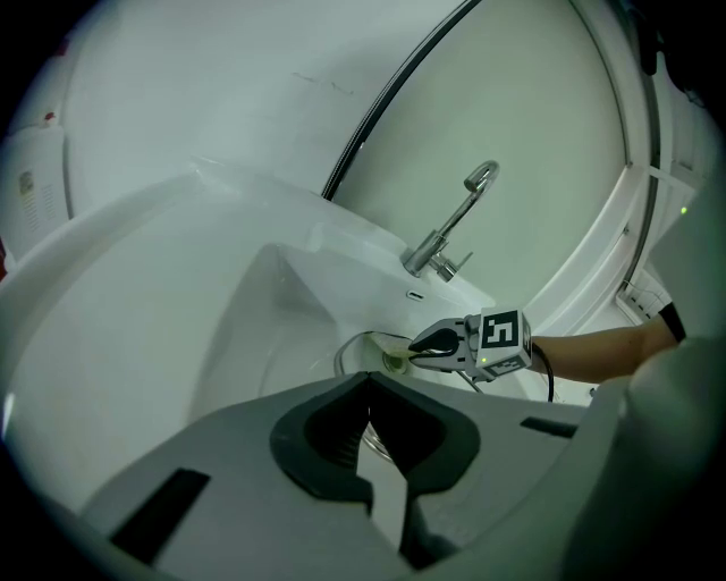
**Question:** Please verify whether the lens is less than 73 cm from point (356, 190).
A. No
B. Yes
**Answer:** B. Yes

**Question:** Tell me if point (283, 272) is beyond 20 cm from the camera.
A. No
B. Yes
**Answer:** B. Yes

**Question:** depth from camera for point (212, 308)
A. 17 cm
B. 7 cm
C. 26 cm
D. 11 cm
**Answer:** D. 11 cm

**Question:** In terms of distance to the camera, which is greater: point (237, 386) or point (491, 302)?
A. point (237, 386)
B. point (491, 302)
**Answer:** B. point (491, 302)

**Question:** Camera-to-point (381, 174) range?
A. 84 cm
B. 41 cm
**Answer:** B. 41 cm

**Question:** Range to point (321, 338)?
A. 7 cm
B. 14 cm
C. 61 cm
D. 29 cm
**Answer:** D. 29 cm

**Question:** Let me check the distance from point (381, 174) to point (321, 338).
A. 31 cm
B. 87 cm
C. 61 cm
D. 44 cm
**Answer:** D. 44 cm

